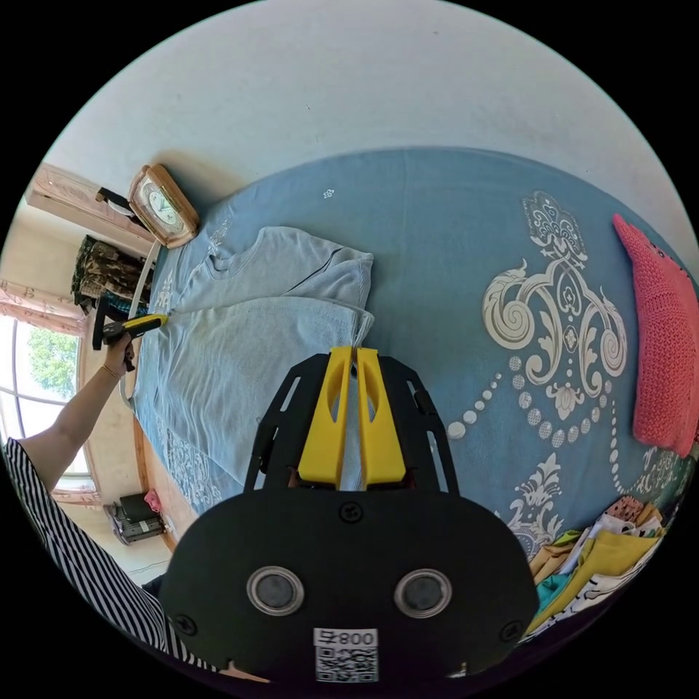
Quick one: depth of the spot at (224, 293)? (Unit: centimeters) 43.6 cm
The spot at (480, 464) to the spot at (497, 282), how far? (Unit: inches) 9.8 in
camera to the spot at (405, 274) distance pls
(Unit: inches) 11.3 in
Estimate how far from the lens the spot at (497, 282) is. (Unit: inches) 9.3 in
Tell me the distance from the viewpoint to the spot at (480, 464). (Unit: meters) 0.217 m
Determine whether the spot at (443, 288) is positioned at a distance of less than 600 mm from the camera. yes
